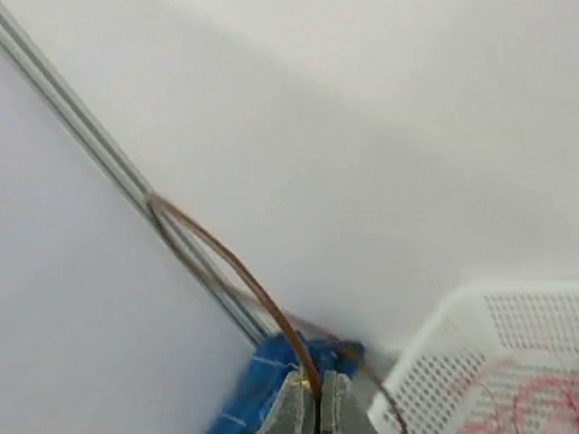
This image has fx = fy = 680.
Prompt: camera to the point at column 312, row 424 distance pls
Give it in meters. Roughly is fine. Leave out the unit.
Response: 0.11

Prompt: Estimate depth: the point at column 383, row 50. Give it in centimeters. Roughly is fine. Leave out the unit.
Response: 70

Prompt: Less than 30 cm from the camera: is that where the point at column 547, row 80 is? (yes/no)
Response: no

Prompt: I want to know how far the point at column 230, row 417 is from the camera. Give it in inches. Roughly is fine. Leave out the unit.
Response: 39

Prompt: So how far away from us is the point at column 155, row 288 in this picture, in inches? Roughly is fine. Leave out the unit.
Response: 41

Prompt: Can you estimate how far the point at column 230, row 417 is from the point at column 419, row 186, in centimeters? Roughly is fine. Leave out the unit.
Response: 47

